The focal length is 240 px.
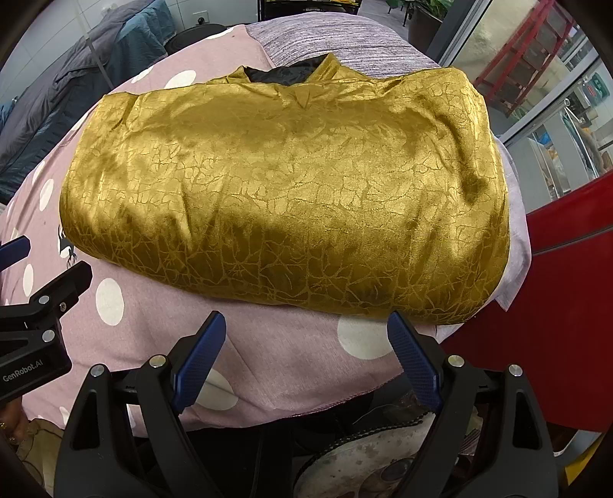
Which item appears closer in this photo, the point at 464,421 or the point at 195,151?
the point at 464,421

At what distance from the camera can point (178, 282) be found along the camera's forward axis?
162mm

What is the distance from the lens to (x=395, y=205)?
0.410 ft

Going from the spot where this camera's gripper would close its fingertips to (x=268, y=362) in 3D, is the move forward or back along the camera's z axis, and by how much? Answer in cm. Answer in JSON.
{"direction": "forward", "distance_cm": 6.3}

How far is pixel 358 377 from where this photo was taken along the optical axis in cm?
18.4

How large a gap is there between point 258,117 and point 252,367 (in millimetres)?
209

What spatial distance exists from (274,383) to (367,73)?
13.16 inches

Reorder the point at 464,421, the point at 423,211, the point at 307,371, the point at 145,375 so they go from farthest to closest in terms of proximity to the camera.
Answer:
the point at 307,371, the point at 423,211, the point at 145,375, the point at 464,421

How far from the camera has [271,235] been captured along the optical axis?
135mm

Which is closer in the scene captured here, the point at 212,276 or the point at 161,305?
the point at 212,276

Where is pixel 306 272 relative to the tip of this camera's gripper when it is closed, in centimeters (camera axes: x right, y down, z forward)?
(0.1, -2.3, 1.0)

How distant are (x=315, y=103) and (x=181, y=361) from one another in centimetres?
18.2

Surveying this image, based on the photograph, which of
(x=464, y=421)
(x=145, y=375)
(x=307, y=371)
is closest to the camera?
(x=464, y=421)

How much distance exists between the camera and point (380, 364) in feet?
0.60

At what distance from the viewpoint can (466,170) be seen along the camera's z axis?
4.77 inches

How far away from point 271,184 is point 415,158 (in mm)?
89

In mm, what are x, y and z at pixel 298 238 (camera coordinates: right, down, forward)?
(-3, -6, 133)

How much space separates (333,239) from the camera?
131 mm

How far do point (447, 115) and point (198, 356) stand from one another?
19.7 cm

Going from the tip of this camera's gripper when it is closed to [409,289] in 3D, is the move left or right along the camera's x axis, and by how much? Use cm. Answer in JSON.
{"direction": "right", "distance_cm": 6.4}

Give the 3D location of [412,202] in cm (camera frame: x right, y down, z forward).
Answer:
(6.2, -2.7, 12.4)

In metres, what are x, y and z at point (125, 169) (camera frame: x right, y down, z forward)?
(-0.160, -0.073, 0.160)

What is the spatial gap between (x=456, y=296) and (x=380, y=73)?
0.24 meters

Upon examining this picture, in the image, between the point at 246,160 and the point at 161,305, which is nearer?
the point at 246,160

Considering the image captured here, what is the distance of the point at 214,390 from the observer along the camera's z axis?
19.9cm

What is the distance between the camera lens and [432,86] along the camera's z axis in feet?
0.39

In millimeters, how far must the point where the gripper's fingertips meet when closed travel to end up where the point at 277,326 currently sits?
76
